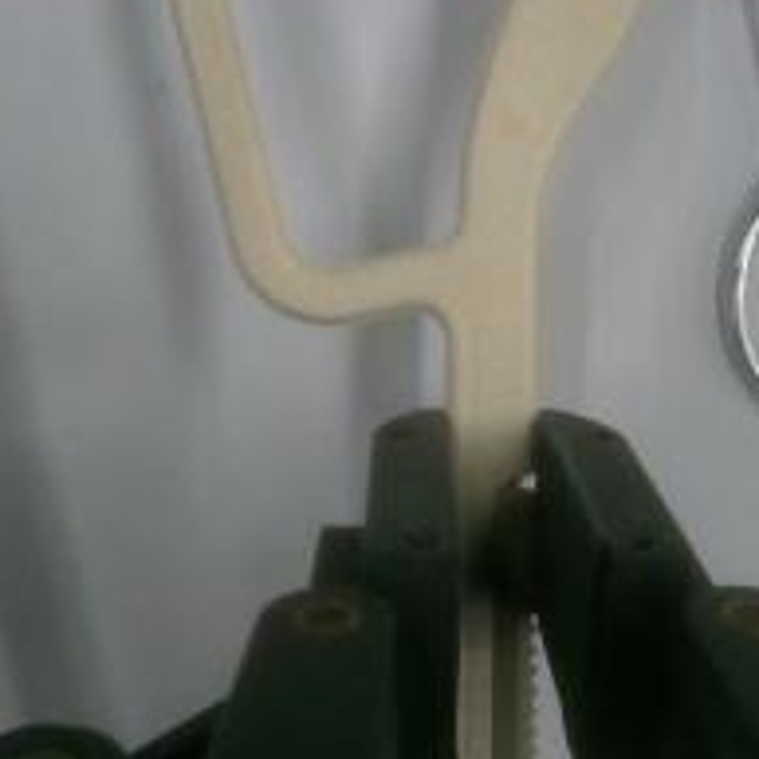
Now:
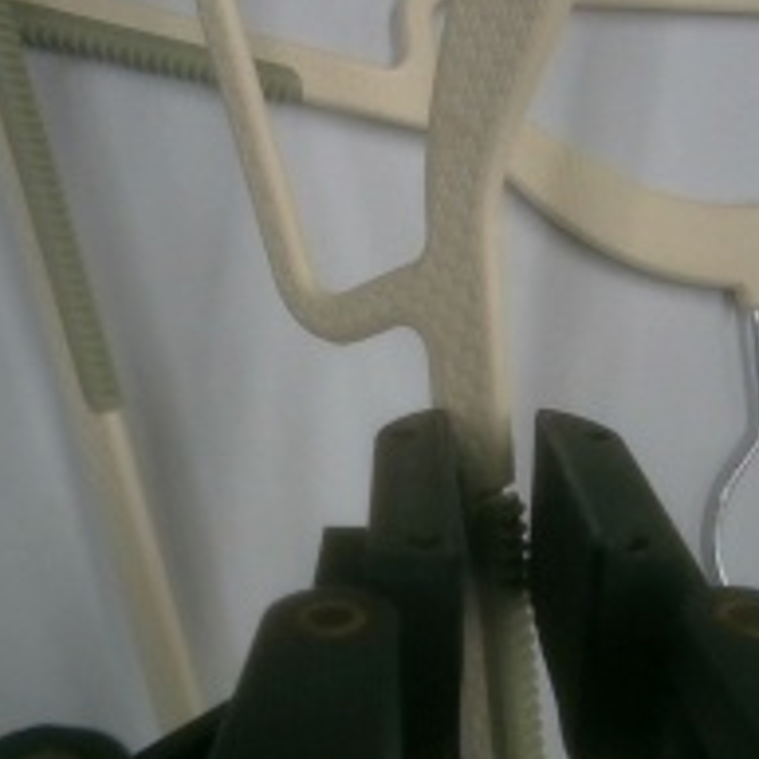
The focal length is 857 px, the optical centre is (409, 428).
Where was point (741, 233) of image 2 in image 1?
out of view
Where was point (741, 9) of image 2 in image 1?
out of view
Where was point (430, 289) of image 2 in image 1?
moved
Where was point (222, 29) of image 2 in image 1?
out of view
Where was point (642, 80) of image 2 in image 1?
out of view
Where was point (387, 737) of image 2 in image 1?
on the gripper
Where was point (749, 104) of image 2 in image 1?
out of view
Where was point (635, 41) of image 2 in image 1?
out of view
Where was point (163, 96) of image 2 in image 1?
out of view
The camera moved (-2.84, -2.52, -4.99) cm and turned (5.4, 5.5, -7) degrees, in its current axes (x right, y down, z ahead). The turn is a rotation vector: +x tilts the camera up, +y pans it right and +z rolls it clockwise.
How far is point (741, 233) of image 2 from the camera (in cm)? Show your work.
Same point in image 1: out of view, so can't triangulate
Depth by eye ≈ 19.5 cm
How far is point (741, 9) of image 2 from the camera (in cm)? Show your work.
Same point in image 1: out of view, so can't triangulate
Depth by eye ≈ 19.9 cm
